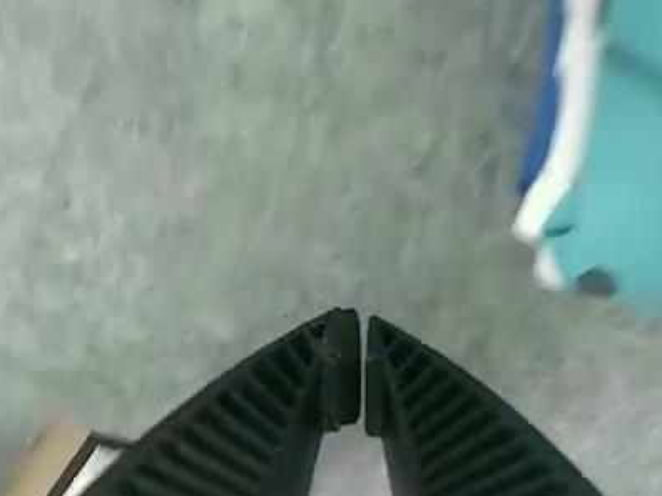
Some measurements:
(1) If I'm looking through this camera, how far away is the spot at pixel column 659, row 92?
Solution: About 14.5 centimetres.
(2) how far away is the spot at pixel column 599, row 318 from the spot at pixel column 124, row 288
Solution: About 14.4 centimetres.
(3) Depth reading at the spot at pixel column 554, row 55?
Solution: About 17.7 centimetres.
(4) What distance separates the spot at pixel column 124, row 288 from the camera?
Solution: About 23.5 centimetres.
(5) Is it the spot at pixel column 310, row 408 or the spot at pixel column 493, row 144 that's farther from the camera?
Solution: The spot at pixel column 493, row 144.
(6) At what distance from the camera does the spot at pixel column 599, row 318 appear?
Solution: About 22.3 centimetres.
